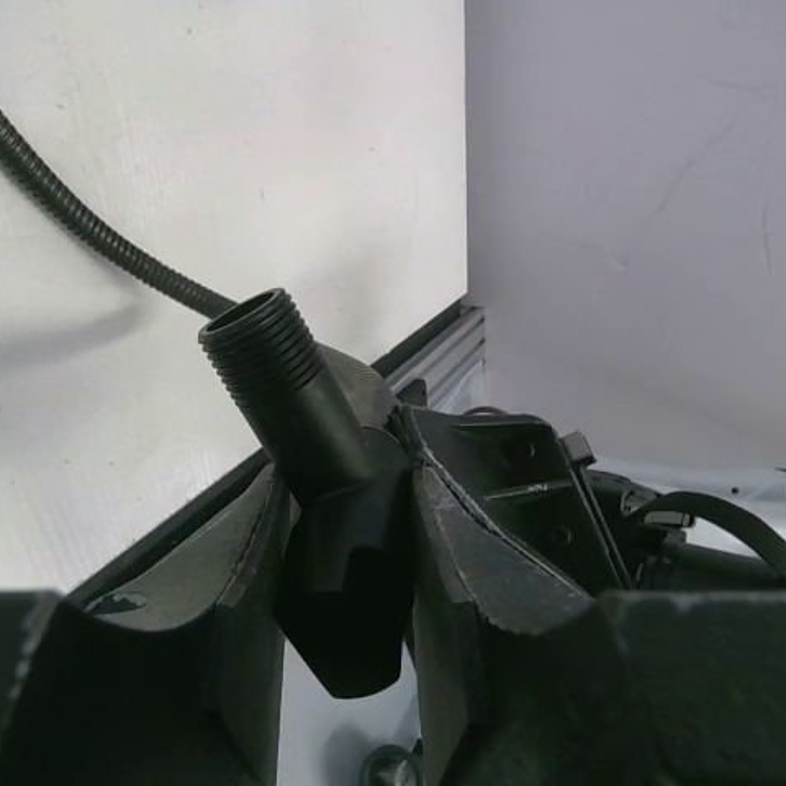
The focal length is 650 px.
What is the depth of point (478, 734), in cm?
7.3
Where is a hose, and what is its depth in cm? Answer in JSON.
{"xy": [28, 174], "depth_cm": 26.9}
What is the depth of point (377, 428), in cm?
15.3
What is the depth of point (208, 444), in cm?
40.8
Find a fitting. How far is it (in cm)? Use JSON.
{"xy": [307, 410], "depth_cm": 12.9}
